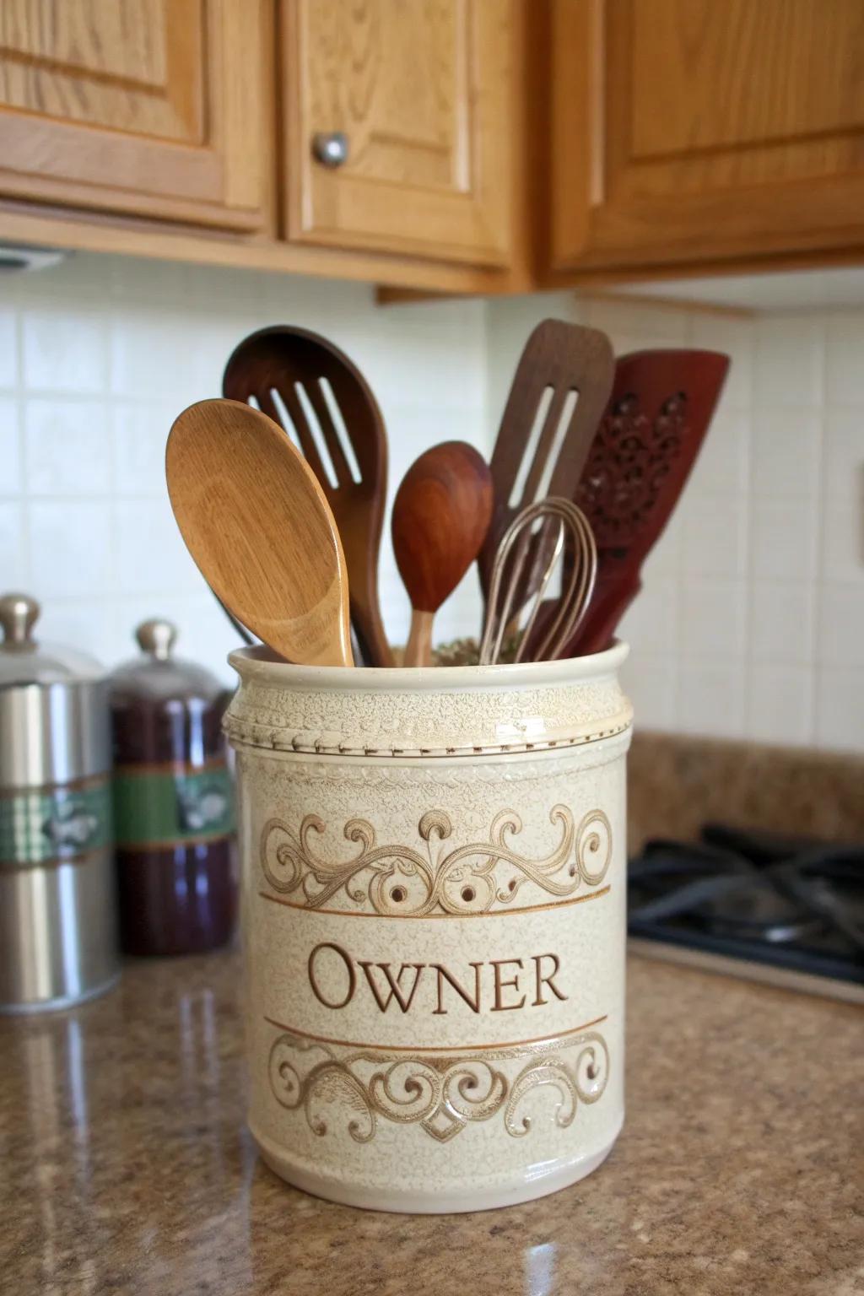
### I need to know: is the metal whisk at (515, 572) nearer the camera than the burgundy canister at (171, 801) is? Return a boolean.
true

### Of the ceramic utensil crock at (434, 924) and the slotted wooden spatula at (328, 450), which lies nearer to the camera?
The ceramic utensil crock is the nearer one.

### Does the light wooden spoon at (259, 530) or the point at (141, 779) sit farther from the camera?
Farther: the point at (141, 779)

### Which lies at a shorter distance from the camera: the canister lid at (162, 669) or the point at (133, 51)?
The point at (133, 51), by the look of it.

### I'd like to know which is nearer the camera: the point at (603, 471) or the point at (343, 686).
The point at (343, 686).

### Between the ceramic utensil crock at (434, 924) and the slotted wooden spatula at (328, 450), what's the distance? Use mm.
Estimated: 199 millimeters.

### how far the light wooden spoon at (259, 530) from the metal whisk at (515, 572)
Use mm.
Straight line: 101 millimeters.

